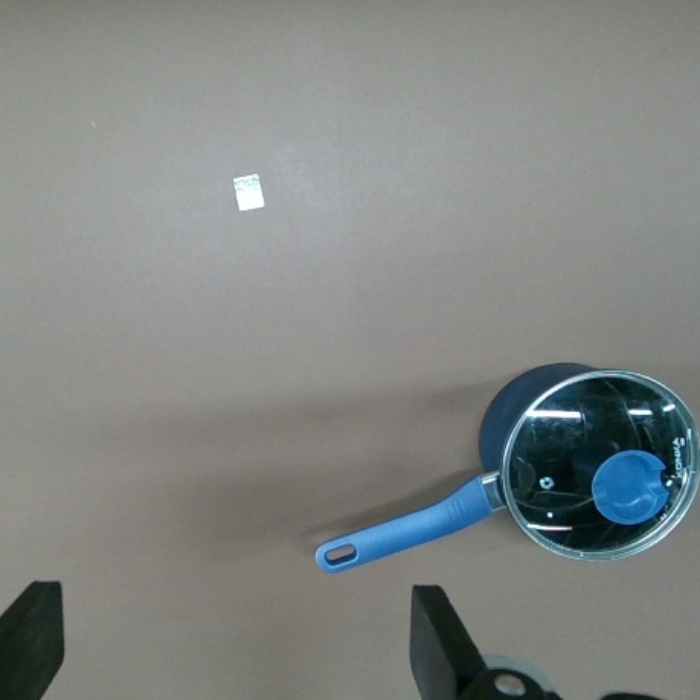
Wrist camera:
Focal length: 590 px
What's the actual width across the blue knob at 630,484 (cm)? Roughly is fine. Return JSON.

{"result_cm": 6}

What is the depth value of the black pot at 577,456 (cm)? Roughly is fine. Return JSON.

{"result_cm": 51}

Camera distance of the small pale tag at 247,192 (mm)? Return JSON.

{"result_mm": 558}

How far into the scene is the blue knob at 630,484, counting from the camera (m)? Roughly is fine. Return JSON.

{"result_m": 0.46}

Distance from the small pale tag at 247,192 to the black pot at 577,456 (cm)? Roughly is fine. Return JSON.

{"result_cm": 38}

